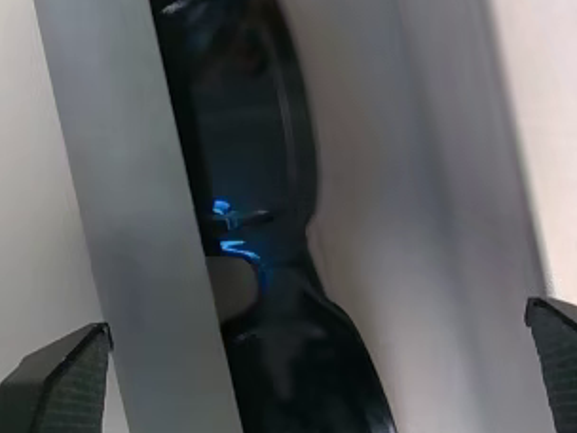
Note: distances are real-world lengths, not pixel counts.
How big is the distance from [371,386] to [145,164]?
0.068 metres

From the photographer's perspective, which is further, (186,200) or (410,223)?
(410,223)

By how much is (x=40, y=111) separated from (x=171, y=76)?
3.6 centimetres

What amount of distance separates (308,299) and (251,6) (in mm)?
64

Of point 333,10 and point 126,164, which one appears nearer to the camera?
point 126,164

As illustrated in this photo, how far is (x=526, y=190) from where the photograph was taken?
15.5 centimetres

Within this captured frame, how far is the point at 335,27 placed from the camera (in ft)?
0.654

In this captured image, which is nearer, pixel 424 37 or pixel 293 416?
pixel 293 416

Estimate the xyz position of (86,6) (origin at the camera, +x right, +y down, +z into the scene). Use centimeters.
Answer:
(-4.2, -4.3, 15.9)

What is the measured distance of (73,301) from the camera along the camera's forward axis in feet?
0.555

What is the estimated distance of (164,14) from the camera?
0.161 meters

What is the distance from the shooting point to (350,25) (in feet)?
0.658

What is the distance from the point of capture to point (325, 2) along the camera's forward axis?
0.656 feet

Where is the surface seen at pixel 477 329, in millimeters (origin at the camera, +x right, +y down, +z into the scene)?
(45, 27, 178)

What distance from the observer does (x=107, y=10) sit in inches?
6.23

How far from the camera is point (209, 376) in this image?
14.9 cm

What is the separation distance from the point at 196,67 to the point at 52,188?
0.044 m

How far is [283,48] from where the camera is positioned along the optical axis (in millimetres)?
166

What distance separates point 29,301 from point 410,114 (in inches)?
4.14

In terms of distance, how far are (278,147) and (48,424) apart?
0.085 meters

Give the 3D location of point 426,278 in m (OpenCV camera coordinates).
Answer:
(0.035, 0.016, 0.192)
